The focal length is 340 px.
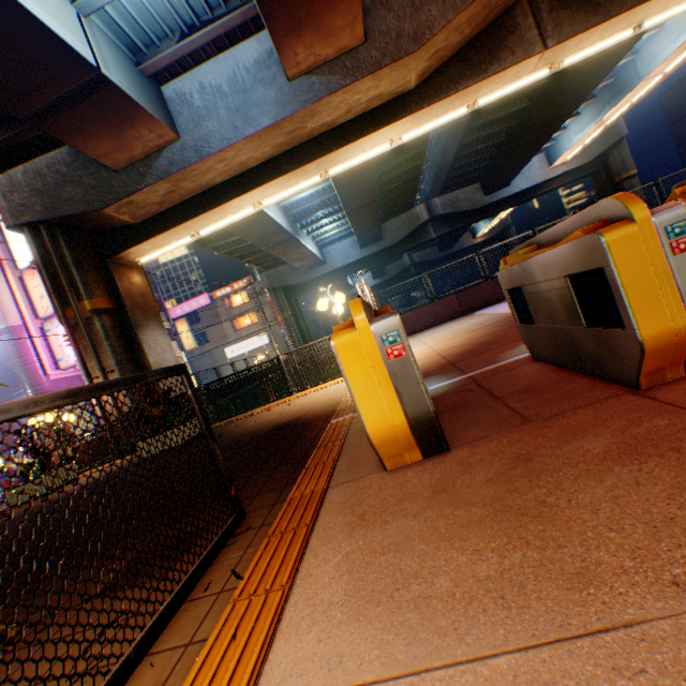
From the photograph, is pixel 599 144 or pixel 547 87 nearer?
pixel 547 87

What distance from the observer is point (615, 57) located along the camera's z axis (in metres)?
14.2

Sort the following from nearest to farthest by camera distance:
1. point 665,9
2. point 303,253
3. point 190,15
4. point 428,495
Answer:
1. point 428,495
2. point 190,15
3. point 665,9
4. point 303,253

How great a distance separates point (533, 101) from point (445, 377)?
20.6m

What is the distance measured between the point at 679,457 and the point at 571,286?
1.43 meters

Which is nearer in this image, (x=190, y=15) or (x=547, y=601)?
(x=547, y=601)

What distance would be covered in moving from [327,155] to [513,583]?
11179 mm

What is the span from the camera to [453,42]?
9.02 meters

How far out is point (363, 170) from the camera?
51.3 feet

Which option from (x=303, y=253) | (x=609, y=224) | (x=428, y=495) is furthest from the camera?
(x=303, y=253)

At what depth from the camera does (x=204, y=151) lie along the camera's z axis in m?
9.26

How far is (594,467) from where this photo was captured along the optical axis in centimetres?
164

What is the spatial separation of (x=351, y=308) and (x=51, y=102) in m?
9.00

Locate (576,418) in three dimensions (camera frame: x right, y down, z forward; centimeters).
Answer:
(148, 48, 217)

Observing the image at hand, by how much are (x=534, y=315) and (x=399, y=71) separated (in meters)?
8.65

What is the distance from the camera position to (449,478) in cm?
205

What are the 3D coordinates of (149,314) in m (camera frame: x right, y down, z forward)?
(-6.96, -1.02, 12.34)

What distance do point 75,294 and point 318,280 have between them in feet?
76.6

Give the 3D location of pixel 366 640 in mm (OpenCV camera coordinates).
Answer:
(81, 1044, 1204)

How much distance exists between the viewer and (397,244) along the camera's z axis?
3094 centimetres

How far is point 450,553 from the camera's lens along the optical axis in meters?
1.45

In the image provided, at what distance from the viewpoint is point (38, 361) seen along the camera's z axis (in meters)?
21.5

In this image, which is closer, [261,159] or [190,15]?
[190,15]
